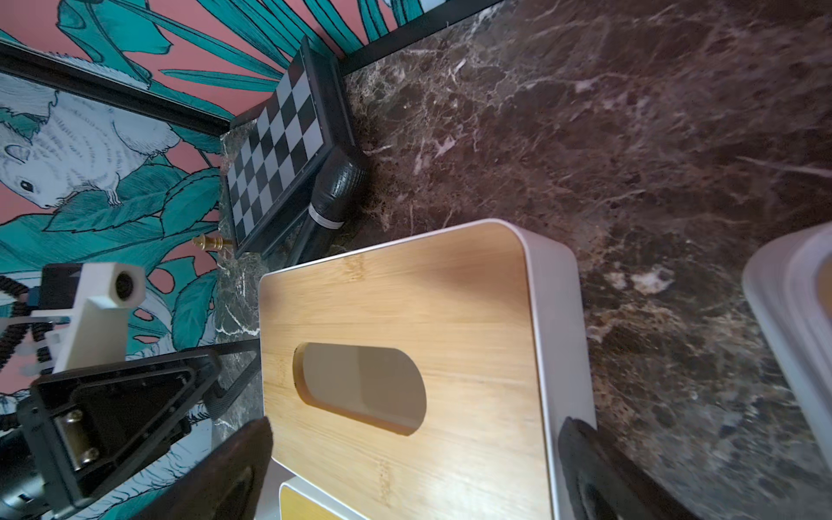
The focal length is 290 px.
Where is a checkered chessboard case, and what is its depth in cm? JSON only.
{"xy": [301, 125], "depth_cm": 29.6}
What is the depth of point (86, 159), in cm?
46.0
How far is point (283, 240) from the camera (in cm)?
39.1
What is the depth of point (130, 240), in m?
0.508
